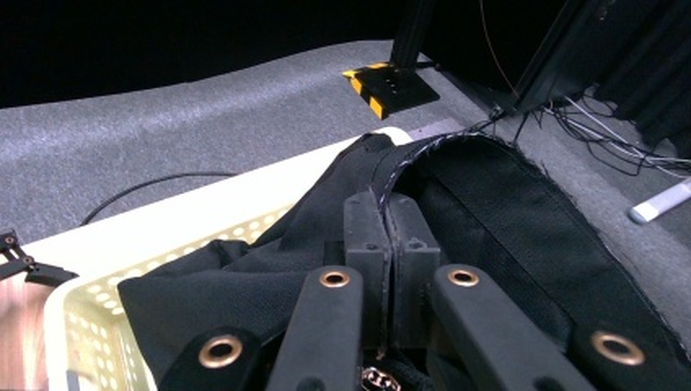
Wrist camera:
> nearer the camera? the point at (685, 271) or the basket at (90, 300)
the basket at (90, 300)
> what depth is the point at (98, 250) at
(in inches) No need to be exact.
15 in
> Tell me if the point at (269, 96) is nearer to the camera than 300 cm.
yes
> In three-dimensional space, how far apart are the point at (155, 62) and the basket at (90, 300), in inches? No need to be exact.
48 in
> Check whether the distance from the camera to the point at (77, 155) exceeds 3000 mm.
no
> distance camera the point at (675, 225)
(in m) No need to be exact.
1.39 m
